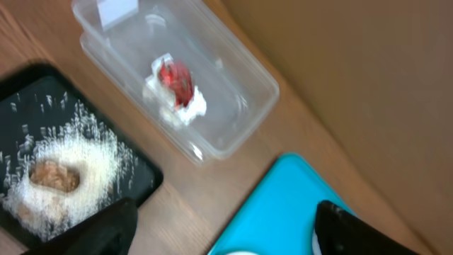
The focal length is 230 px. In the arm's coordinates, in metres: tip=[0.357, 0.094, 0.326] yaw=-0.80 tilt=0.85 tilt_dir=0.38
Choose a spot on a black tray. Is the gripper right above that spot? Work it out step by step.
Black tray: pixel (38, 81)
Going straight down, the gripper lands at: (146, 201)
Error right in the image ≈ -0.188 m
Error up in the image ≈ 0.181 m
Image right, in the arm's axes = (cos(yaw), sin(yaw)) = (cos(-0.80), sin(-0.80)) = (0.697, -0.717)
Image up, in the arm's axes = (-sin(yaw), cos(yaw)) = (0.717, 0.697)
Move = error right × image right + error up × image up = -0.188 × (0.697, -0.717) + 0.181 × (0.717, 0.697) = (-0.001, 0.261) m
New position = tip + move = (0.357, 0.094) + (-0.001, 0.261) = (0.356, 0.355) m
Distance to move = √((-0.001)² + 0.261²) = 0.261 m
Lined up (within 0.02 m)? 0.261 ≥ 0.02, so no
